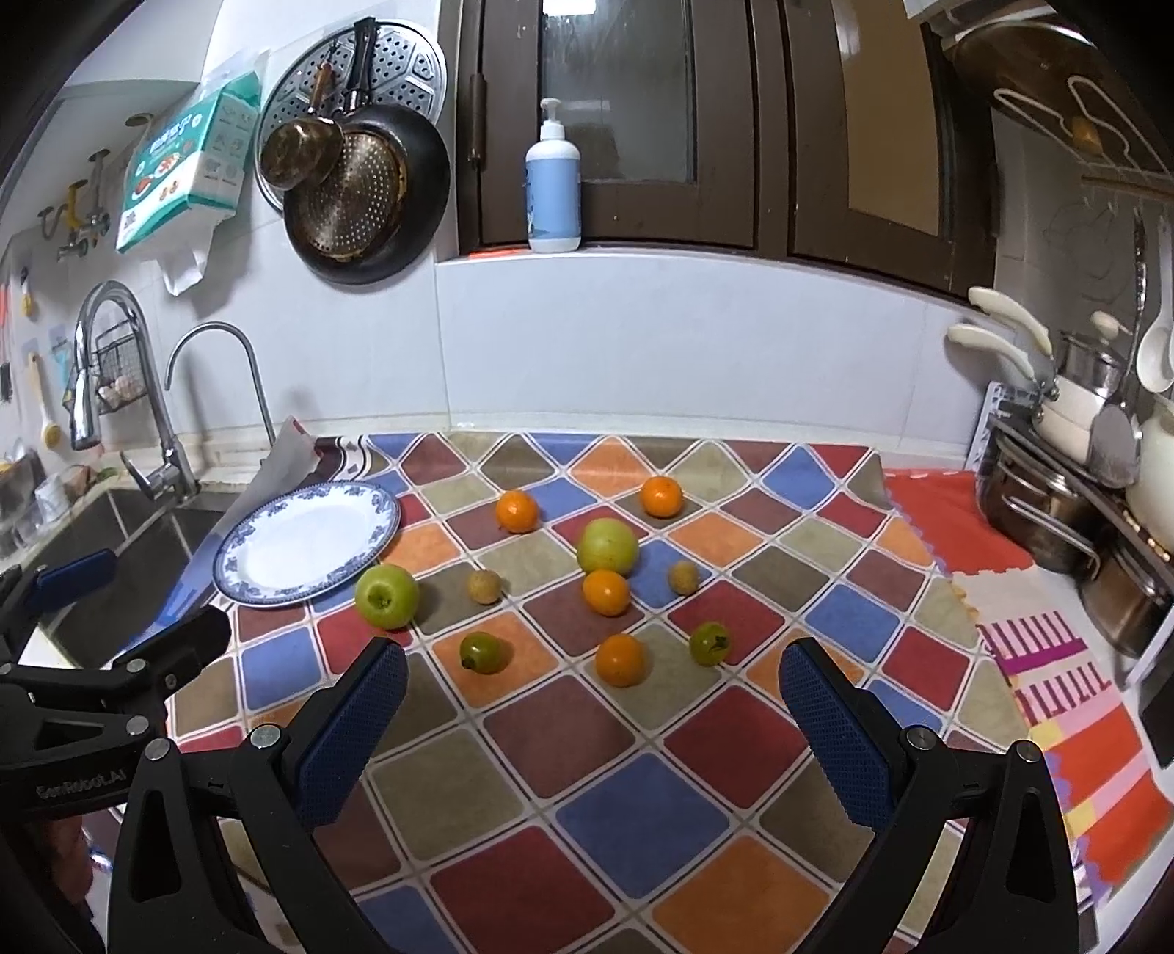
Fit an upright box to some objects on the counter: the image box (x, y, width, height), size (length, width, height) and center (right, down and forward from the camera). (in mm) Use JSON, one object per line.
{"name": "orange fruit", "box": [595, 633, 51, 55], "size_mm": [29, 25, 25], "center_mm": [22, 120, 272]}
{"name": "green tomato", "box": [459, 632, 47, 43], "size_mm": [28, 18, 23], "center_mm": [-70, 119, 277]}
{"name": "green tomato", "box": [689, 622, 43, 45], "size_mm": [27, 18, 24], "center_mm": [82, 115, 280]}
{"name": "orange fruit", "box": [582, 569, 48, 48], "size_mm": [30, 24, 27], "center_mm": [13, 89, 326]}
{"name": "small brown fruit", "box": [467, 569, 35, 36], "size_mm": [22, 16, 21], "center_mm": [-79, 88, 337]}
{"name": "small brown fruit", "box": [668, 560, 32, 37], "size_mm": [21, 18, 21], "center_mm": [77, 82, 344]}

